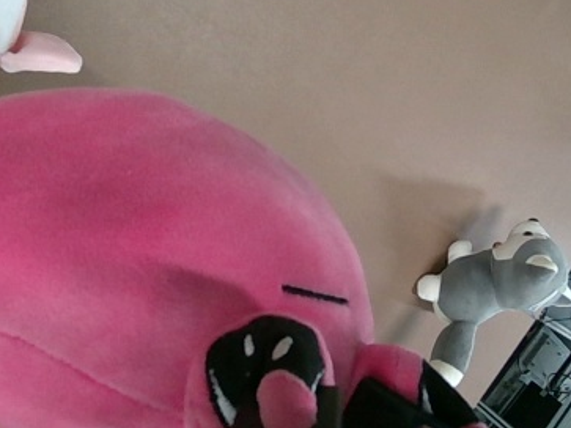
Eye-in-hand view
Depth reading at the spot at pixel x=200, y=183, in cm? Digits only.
20.1
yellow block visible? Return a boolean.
false
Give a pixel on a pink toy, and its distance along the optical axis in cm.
x=104, y=254, 18.5 centimetres
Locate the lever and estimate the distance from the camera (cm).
not in view
